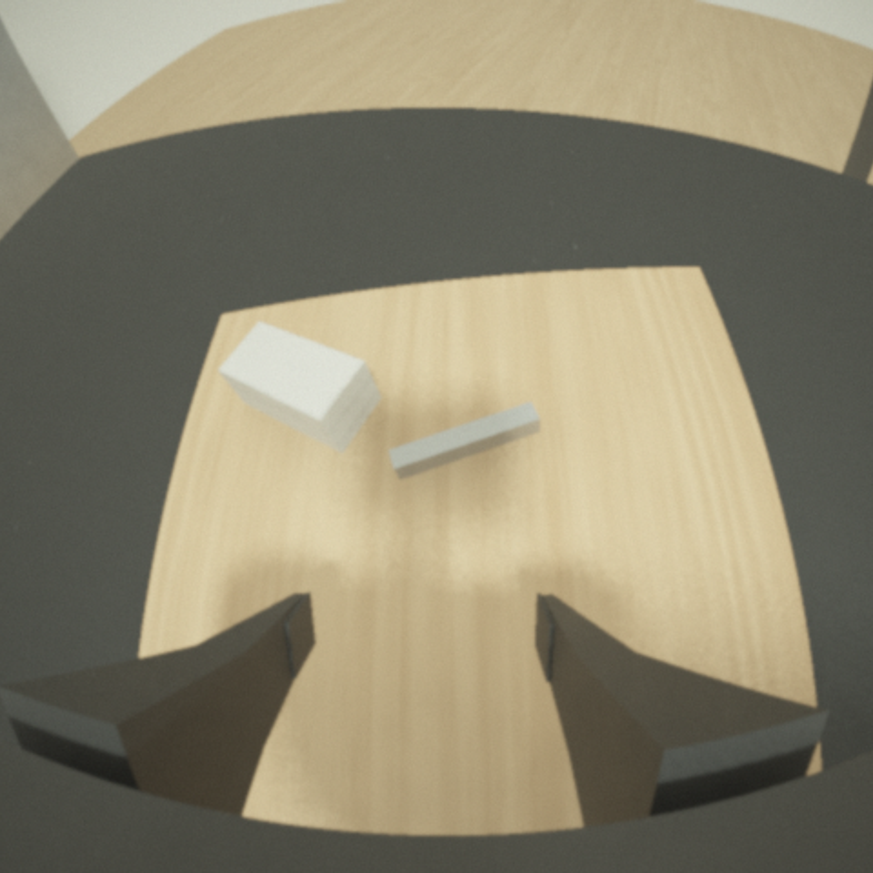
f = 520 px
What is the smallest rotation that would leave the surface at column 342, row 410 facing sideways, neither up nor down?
Approximately 0 deg.
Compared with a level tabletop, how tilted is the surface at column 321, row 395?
Approximately 1 deg.
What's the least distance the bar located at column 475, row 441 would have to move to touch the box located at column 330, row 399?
Approximately 23 mm.
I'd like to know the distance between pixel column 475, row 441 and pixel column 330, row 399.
Approximately 59 mm.
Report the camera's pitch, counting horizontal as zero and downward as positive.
Approximately 58 deg.
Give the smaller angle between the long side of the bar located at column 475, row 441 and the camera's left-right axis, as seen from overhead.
Approximately 16 deg.
